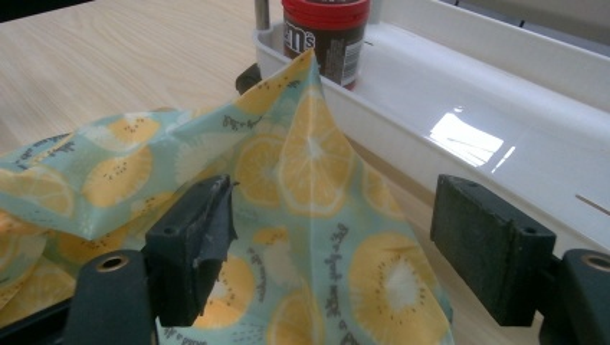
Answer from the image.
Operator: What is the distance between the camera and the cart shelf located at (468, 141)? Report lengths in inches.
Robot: ~10.6 in
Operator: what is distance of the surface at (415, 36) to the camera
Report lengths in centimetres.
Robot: ~35.6 cm
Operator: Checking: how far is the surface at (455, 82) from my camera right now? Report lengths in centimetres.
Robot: ~31.1 cm
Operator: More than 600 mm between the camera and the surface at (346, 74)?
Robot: no
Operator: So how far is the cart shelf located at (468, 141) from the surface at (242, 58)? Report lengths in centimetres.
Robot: ~26.6 cm
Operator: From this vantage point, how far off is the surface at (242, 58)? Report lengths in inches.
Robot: ~14.8 in
